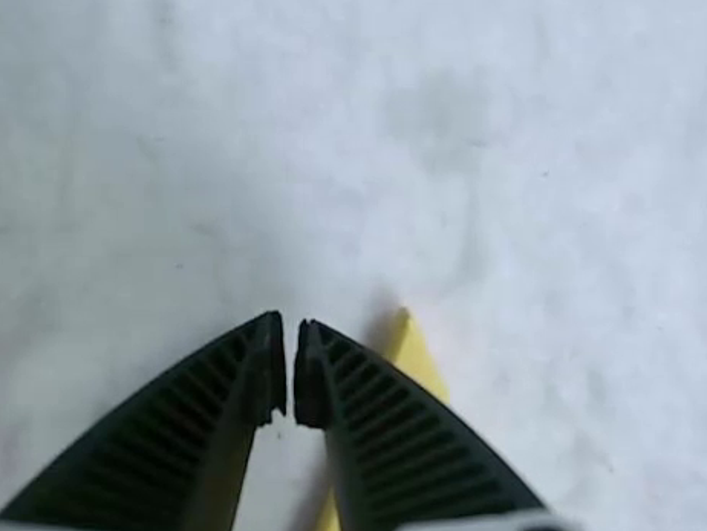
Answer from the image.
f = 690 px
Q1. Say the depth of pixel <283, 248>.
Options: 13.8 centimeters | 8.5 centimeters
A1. 13.8 centimeters

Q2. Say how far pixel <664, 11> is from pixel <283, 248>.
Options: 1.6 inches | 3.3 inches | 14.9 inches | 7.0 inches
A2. 3.3 inches

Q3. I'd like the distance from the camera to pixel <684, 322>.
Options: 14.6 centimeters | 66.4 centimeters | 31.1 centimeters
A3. 14.6 centimeters

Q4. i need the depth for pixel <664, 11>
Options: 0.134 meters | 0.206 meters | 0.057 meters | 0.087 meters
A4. 0.134 meters

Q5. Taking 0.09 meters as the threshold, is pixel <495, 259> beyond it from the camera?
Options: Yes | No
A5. Yes

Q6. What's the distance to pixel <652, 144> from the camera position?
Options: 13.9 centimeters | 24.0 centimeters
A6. 13.9 centimeters

